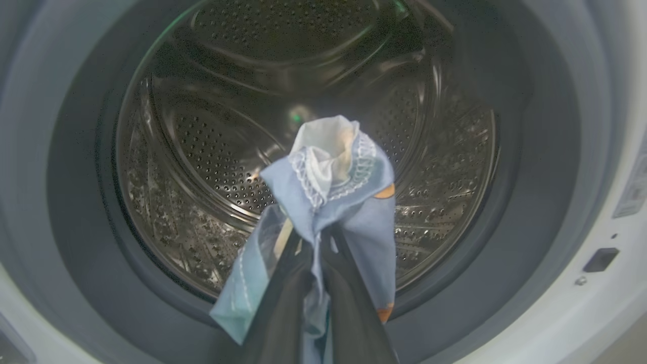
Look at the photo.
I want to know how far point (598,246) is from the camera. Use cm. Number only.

15

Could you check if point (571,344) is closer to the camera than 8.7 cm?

Nope.

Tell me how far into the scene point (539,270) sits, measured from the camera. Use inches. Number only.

6

